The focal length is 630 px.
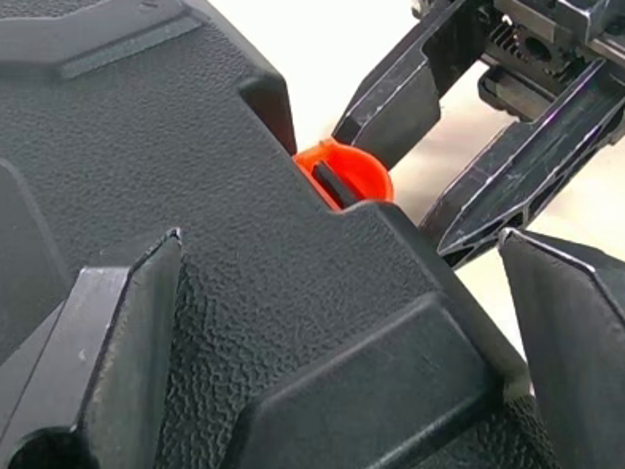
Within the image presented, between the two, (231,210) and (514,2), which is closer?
(231,210)

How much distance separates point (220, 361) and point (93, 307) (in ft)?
0.104

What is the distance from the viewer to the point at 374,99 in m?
0.162

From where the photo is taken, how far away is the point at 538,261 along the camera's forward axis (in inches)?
3.77

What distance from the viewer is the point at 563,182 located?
0.489 ft

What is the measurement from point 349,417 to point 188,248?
0.132 feet

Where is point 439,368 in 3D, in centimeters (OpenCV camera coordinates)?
(1.9, 2.0, 9.5)

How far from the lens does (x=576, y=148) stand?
143 mm

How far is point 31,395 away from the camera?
62mm

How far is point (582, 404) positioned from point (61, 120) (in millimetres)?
107

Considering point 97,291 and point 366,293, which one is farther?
point 366,293

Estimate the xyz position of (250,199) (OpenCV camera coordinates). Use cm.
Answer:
(-1.1, -0.6, 11.5)

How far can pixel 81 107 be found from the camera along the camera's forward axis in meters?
0.128

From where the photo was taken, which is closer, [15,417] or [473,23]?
[15,417]

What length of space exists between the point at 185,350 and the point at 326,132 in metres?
0.112

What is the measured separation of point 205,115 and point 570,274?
7.8 cm

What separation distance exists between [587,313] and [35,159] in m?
0.101

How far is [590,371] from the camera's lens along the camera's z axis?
7.8 cm

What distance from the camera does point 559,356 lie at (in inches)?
3.47

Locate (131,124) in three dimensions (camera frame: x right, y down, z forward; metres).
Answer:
(-0.037, -0.022, 0.126)

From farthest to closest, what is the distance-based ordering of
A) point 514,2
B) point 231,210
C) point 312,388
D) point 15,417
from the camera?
point 514,2 → point 231,210 → point 312,388 → point 15,417

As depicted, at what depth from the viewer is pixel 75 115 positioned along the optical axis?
0.417 feet

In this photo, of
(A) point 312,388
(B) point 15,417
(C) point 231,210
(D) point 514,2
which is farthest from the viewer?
(D) point 514,2
